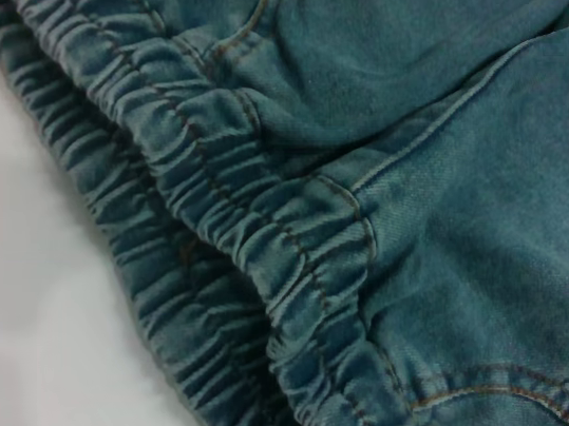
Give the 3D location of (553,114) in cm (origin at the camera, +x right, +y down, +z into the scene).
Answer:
(12.2, -4.5, 29.8)

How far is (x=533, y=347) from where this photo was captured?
240mm

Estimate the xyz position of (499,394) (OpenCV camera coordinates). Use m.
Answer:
(0.075, 0.064, 0.226)

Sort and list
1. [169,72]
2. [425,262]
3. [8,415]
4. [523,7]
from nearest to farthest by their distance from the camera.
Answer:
[8,415] < [169,72] < [425,262] < [523,7]

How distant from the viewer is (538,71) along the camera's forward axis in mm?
294

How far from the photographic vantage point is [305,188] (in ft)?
0.677

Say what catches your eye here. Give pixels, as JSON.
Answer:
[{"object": "gathered elastic band", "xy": [258, 236]}]

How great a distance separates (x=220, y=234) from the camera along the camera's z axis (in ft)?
0.612

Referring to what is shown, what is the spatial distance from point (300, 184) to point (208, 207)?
1.29 inches

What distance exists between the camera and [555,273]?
9.99 inches

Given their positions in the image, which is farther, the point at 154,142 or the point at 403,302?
the point at 403,302

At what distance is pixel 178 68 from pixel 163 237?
5.4cm

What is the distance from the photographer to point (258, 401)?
19.3 cm

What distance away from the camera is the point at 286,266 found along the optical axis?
0.620 ft

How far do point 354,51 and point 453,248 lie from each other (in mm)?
85

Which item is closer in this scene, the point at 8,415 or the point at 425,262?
the point at 8,415

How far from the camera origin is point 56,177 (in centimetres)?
19.3

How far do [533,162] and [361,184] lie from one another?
0.108 meters
